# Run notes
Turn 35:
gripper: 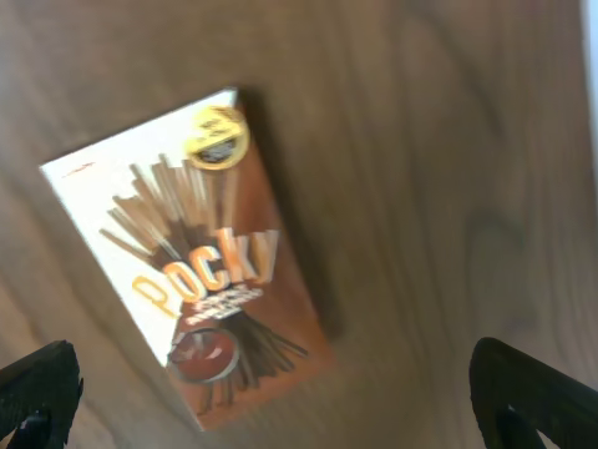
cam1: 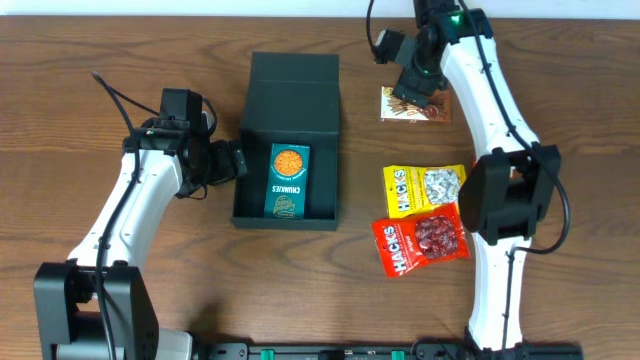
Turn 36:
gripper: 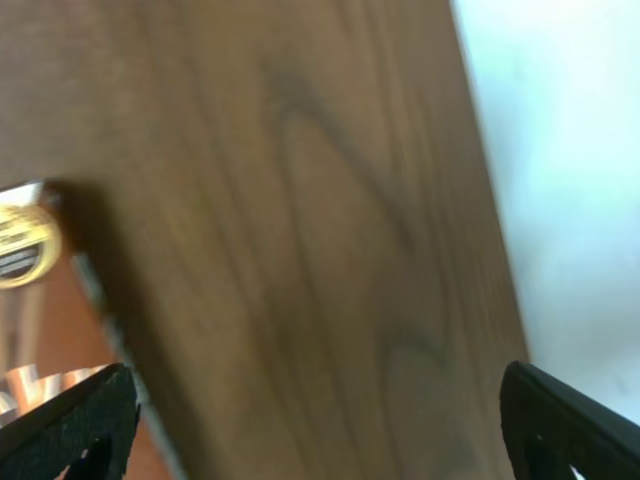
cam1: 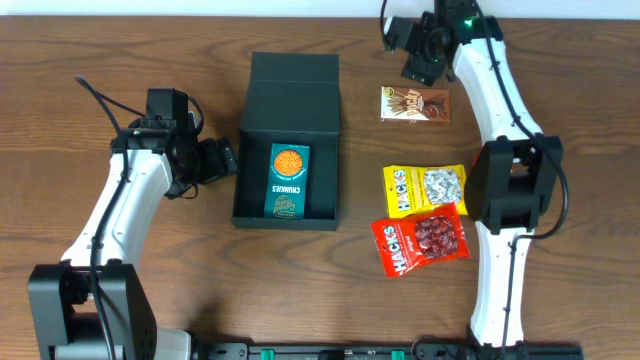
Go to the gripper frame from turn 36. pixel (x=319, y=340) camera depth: 204 mm
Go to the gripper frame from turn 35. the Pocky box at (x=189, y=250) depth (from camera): 166 mm
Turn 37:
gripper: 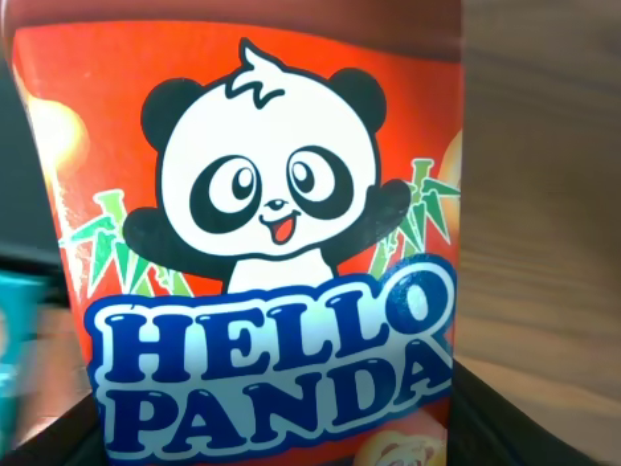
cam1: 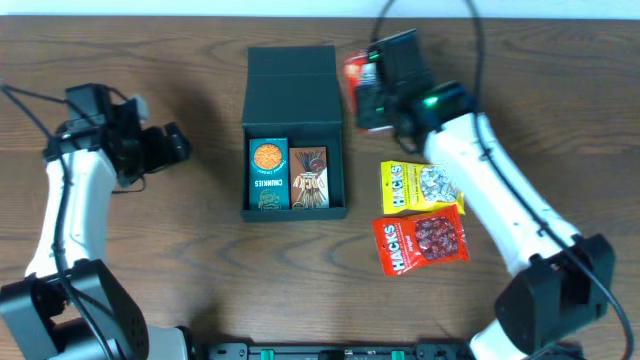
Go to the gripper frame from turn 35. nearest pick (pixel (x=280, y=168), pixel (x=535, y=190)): Pixel (x=280, y=168)
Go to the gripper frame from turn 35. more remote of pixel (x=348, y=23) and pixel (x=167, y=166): Pixel (x=348, y=23)
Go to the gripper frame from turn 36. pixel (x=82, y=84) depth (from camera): 147 mm
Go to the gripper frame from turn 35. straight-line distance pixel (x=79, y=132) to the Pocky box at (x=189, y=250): 66 mm
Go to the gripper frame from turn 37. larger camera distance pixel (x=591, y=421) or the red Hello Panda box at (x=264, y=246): Pixel (x=591, y=421)
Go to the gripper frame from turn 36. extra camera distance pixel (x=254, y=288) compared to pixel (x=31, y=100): 45 mm
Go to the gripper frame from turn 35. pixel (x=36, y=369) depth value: 75 mm
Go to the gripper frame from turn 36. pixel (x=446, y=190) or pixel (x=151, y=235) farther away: Pixel (x=446, y=190)
